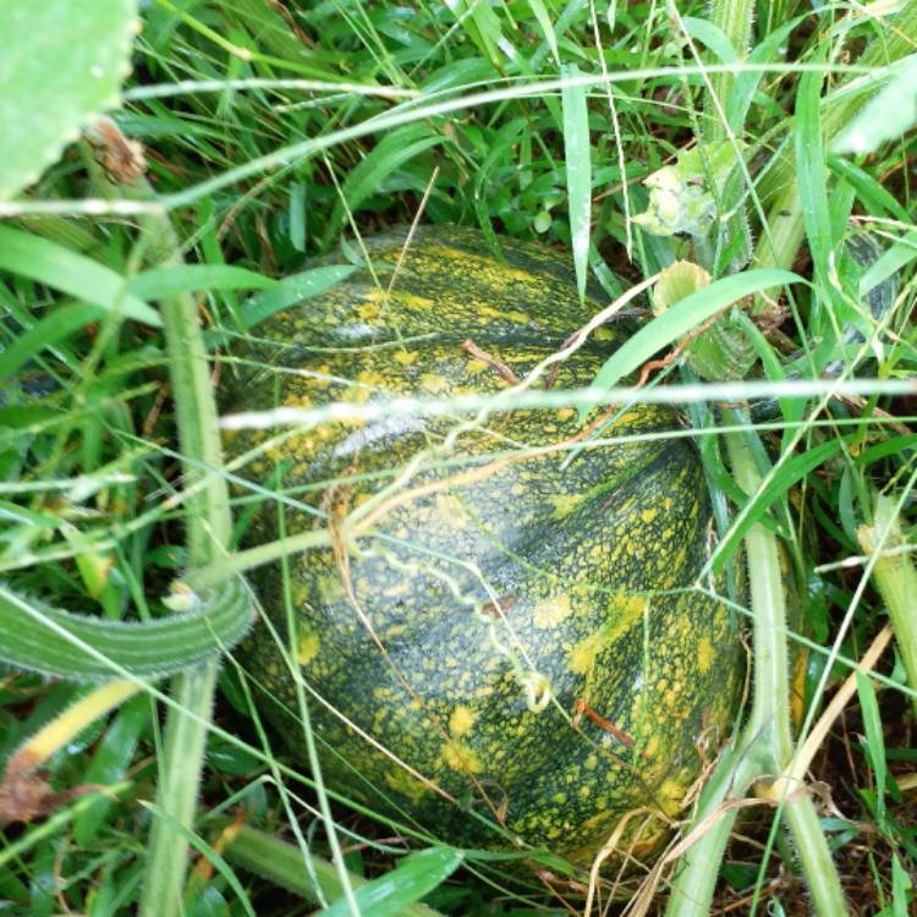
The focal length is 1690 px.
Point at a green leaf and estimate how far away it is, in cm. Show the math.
Location: (814, 176)
Opposite edges: (805, 73), (824, 294)
Size in pixels = √((824 − 805)² + (294 − 73)²) = 222 px
Physical size ≈ 8.1 cm
Depth = focal length × physical size ÷ size in pixels = 1690 × 8.1 ÷ 222 = 61.7 cm
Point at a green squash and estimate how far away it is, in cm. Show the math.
Location: (486, 560)
Opposite edges: (368, 242), (593, 849)
Size in pixels = √((593 − 368)² + (849 − 242)²) = 647 px
Physical size ≈ 24.0 cm
Depth = focal length × physical size ÷ size in pixels = 1690 × 24.0 ÷ 647 = 62.7 cm
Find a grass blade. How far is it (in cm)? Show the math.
Location: (578, 173)
Opposite edges: (574, 65), (583, 300)
Size in pixels = √((583 − 574)² + (300 − 65)²) = 235 px
Physical size ≈ 8.9 cm
Depth = focal length × physical size ÷ size in pixels = 1690 × 8.9 ÷ 235 = 64.0 cm
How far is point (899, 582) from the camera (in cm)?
68.7
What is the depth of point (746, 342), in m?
0.645
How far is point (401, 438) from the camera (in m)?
0.622
